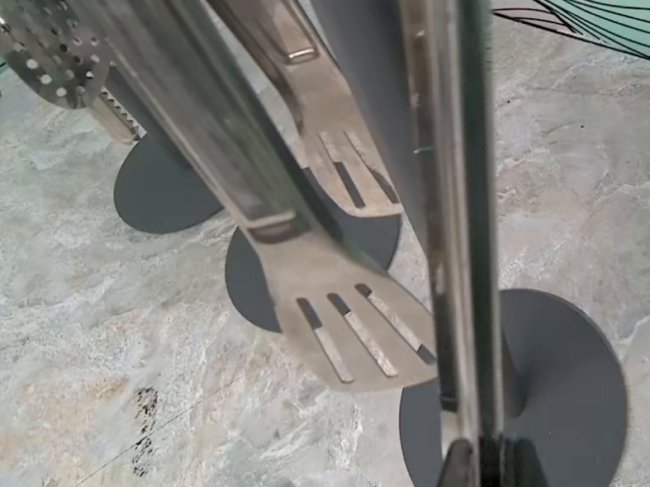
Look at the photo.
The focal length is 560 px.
Is it the case that the point at x=401, y=460 is closer to the camera than the point at x=604, y=81?
=> Yes.
Compare the depth of the point at x=189, y=270 and the point at x=274, y=365. Which is farther?
=> The point at x=189, y=270.
Depth reading at the point at x=192, y=397? Round it.
=> 44cm.
From the camera, how far is the point at x=110, y=322? Round it.
=> 50cm.
Along the viewing direction, how far away is the point at x=79, y=437? Round it.
=> 46cm.
